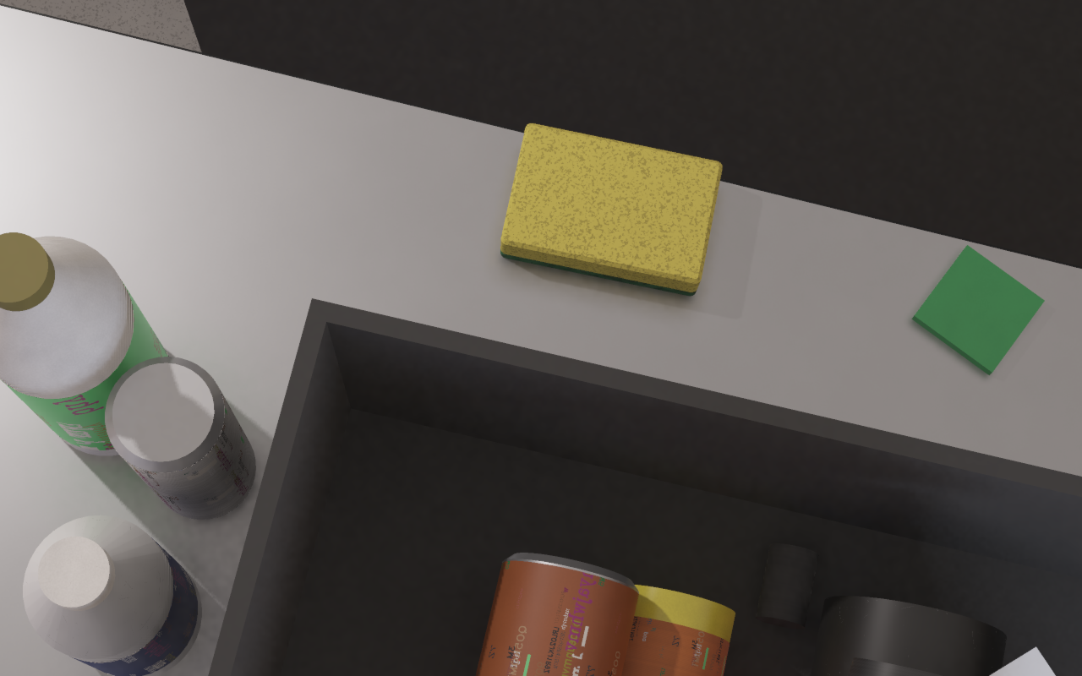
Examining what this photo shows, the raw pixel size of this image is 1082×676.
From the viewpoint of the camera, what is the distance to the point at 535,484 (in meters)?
0.958

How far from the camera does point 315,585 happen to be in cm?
94.0

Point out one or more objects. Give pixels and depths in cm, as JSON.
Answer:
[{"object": "tile", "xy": [978, 310], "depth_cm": 98.7}, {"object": "bottle", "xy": [68, 334], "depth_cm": 79.5}]

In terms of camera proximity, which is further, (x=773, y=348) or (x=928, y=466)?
(x=773, y=348)

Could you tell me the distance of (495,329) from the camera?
98.2 cm

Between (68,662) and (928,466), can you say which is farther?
(68,662)

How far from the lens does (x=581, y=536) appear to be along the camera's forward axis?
952 mm

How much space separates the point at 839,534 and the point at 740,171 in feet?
2.699

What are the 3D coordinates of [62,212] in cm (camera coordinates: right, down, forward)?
(-25.4, -6.7, 99.0)

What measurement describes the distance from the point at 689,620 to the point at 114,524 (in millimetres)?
270

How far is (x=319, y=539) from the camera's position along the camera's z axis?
3.105 ft

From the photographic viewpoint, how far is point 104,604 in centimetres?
80.3

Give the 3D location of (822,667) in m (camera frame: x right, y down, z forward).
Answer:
(0.133, 0.156, 0.880)

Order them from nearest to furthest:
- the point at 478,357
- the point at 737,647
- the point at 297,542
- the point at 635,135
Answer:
the point at 478,357 < the point at 297,542 < the point at 737,647 < the point at 635,135

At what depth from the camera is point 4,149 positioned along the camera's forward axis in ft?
3.275

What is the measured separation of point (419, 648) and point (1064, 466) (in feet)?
1.141

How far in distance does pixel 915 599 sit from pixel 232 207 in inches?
16.20

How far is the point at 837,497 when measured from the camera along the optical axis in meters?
0.904
